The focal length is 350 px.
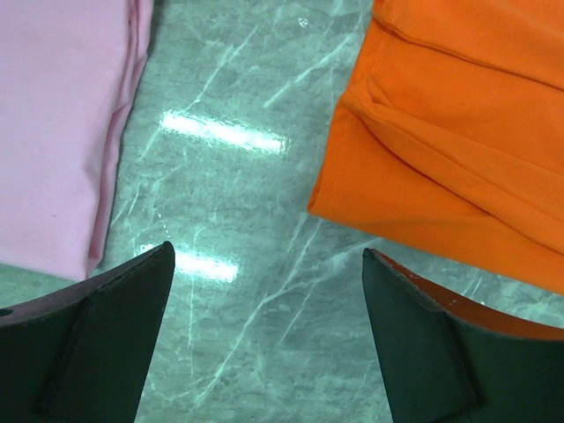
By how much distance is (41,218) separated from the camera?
24.1 centimetres

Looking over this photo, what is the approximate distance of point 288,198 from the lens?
0.865 ft

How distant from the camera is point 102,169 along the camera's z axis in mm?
249

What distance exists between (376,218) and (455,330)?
194 millimetres

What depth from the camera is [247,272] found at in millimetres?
270

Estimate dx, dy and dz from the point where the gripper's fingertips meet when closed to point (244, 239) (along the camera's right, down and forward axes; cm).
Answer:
(-2.2, 0.2, 11.8)

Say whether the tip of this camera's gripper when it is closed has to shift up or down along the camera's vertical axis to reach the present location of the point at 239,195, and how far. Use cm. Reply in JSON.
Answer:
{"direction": "up", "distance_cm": 3.2}

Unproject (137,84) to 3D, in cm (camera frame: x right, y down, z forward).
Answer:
(-10.6, -9.7, 25.5)

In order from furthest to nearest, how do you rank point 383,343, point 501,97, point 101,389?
point 501,97
point 383,343
point 101,389

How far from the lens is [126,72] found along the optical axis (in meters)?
0.238

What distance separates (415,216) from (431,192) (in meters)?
0.022

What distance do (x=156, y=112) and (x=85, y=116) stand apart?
48 millimetres

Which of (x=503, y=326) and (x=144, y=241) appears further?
(x=144, y=241)

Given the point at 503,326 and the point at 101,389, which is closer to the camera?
the point at 503,326

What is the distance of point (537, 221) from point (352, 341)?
169 mm

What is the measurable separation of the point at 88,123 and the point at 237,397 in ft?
0.780

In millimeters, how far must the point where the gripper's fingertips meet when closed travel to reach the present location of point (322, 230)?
123

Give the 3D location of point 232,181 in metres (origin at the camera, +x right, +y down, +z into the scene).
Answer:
(-0.037, -0.025, 0.263)

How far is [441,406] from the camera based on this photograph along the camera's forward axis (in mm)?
76

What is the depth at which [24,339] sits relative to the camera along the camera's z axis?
2.52 inches

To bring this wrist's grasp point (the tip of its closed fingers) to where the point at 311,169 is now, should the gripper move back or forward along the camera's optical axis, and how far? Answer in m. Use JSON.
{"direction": "forward", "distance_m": 0.112}

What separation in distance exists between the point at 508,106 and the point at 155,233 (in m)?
0.280

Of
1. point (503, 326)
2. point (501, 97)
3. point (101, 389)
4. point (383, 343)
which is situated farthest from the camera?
point (501, 97)

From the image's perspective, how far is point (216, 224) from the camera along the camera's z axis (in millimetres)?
266

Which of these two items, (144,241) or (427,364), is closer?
(427,364)

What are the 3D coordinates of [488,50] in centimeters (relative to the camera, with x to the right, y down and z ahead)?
(14.9, -11.7, 24.4)

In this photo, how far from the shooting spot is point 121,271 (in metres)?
0.109
